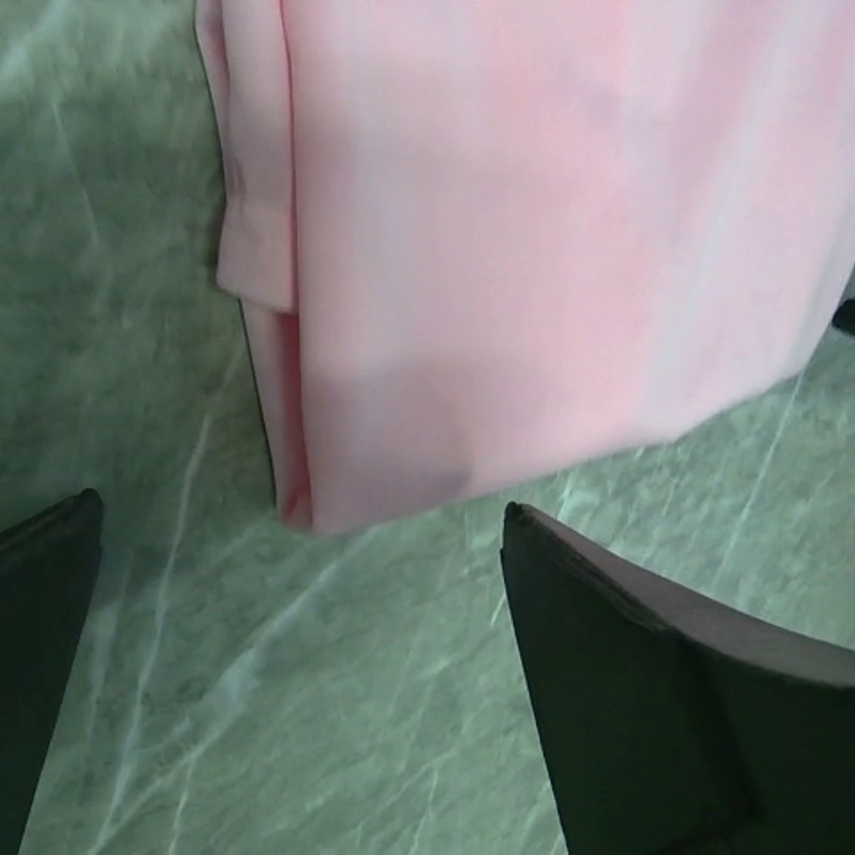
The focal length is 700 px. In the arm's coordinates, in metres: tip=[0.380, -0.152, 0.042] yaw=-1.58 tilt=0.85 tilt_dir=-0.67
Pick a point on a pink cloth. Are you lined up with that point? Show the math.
Pink cloth: pixel (533, 232)
Going straight down, the gripper lands at: (237, 480)
Offset right in the image ≈ 0.063 m
Offset up in the image ≈ 0.061 m
Image right, in the arm's axes = (cos(yaw), sin(yaw)) = (cos(-1.58), sin(-1.58)) = (-0.009, -1.000)
Image up, in the arm's axes = (-sin(yaw), cos(yaw)) = (1.000, -0.009)
Move = offset right × image right + offset up × image up = 0.063 × (-0.009, -1.000) + 0.061 × (1.000, -0.009) = (0.060, -0.064) m
New position = tip + move = (0.380, -0.152) + (0.060, -0.064) = (0.440, -0.216) m
Distance to move = √(0.060² + (-0.064)²) = 0.088 m
Lined up (within 0.02 m)? 0.088 ≥ 0.02, so no
